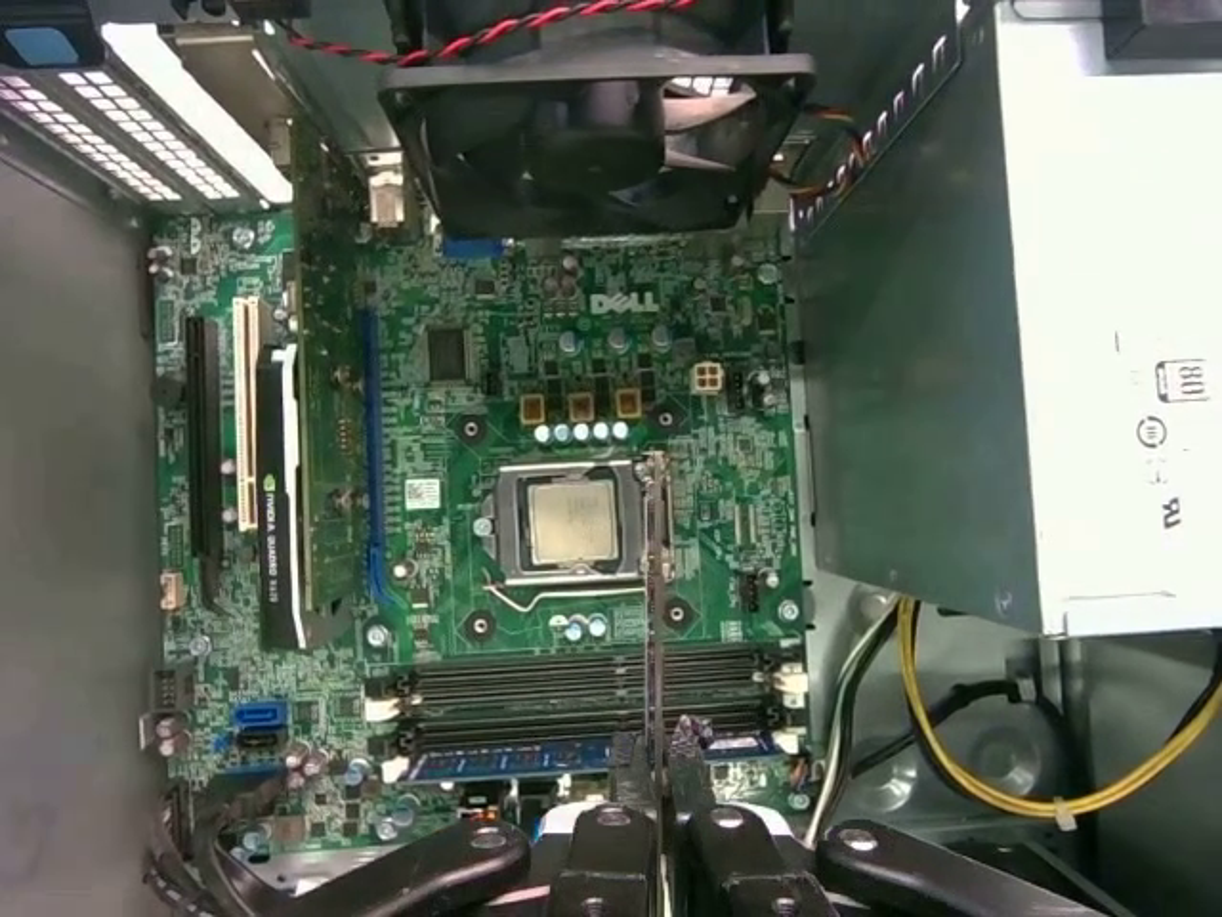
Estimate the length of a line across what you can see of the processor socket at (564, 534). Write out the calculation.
True size ≈ 4.5 cm
Edges: (562, 463), (566, 583)
Size in the image = sqrt((566 - 562)^2 + (583 - 463)^2) = 120 px
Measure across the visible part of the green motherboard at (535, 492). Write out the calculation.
True size ≈ 24.3 cm
Edges: (160, 497), (792, 490)
Size in the image = sqrt((792 - 160)^2 + (497 - 490)^2) = 632 px
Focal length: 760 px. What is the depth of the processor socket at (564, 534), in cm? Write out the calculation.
Depth = focal length * true size / size in the image = 760 * 4.5 / 120 = 28.5 cm
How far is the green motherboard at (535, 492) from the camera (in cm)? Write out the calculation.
Depth = focal length * true size / size in the image = 760 * 24.3 / 632 = 29.2 cm
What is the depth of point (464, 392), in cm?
29.3
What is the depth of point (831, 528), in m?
0.29
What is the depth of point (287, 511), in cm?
21.8
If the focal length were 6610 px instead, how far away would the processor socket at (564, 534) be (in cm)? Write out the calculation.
Depth = focal length * true size / size in the image = 6610 * 4.5 / 120 = 247.9 cm
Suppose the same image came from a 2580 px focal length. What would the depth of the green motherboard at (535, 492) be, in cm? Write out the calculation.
Depth = focal length * true size / size in the image = 2580 * 24.3 / 632 = 99.2 cm
